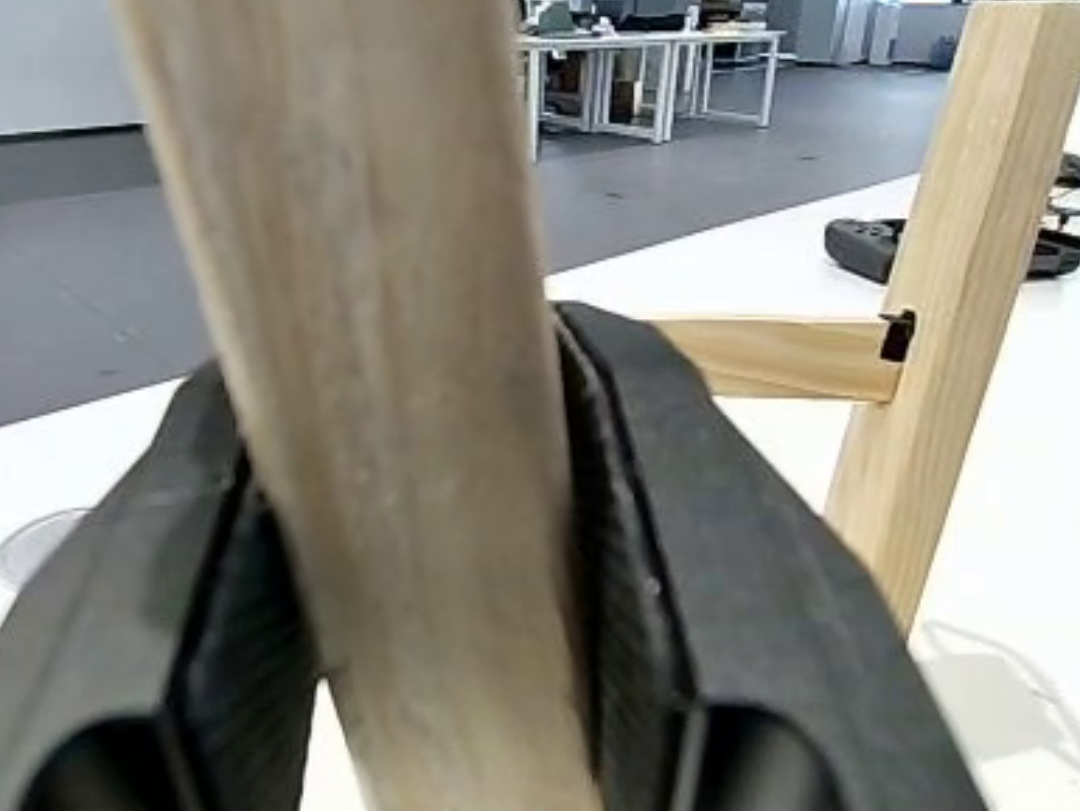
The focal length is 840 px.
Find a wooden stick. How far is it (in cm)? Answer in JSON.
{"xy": [321, 49], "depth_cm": 5.7}
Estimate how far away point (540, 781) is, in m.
0.079
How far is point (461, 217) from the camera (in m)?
0.060
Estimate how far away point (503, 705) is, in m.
0.074
